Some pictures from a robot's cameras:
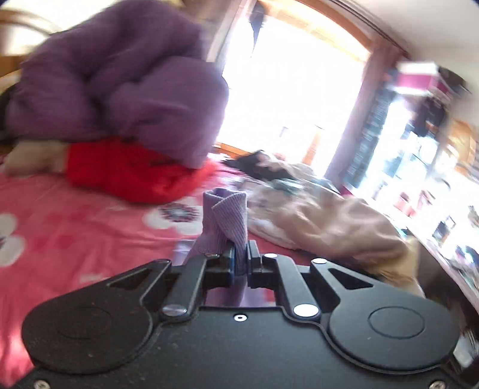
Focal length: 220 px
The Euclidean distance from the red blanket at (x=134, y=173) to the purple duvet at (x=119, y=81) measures 317 mm.
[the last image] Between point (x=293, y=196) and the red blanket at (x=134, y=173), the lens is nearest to the red blanket at (x=134, y=173).
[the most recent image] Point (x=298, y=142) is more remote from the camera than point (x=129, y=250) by 3035 mm.
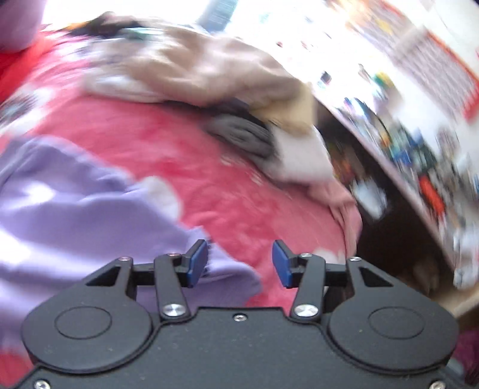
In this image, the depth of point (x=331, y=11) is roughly 1335 mm.
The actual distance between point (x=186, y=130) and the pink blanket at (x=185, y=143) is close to 52 mm.
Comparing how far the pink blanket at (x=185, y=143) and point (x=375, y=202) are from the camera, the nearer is the pink blanket at (x=185, y=143).
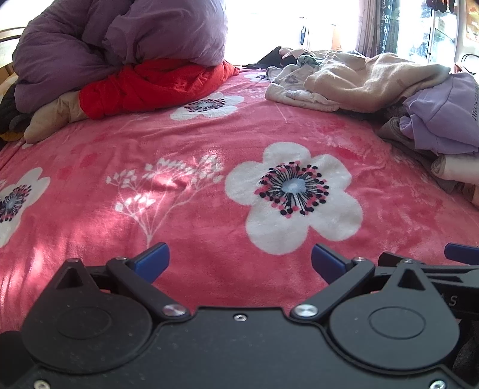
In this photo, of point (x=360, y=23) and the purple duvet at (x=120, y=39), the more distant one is point (x=360, y=23).
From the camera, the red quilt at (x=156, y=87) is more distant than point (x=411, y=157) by 119 mm.
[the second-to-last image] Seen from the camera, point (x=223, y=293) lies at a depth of 258 mm.
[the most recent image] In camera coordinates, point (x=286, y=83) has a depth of 669 mm.
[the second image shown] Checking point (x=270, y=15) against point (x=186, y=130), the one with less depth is point (x=186, y=130).
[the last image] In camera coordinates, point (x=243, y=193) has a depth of 331 mm.
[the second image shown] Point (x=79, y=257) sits 201 mm from the camera.
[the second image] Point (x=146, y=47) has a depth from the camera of 436 mm.
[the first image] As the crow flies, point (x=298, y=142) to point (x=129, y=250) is 3399 mm.
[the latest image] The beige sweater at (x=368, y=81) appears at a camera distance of 496 mm.
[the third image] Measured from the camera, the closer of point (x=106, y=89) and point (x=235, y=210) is point (x=235, y=210).
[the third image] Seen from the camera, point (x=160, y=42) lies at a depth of 504 mm.
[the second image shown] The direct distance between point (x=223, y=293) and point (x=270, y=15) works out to 2084 mm.
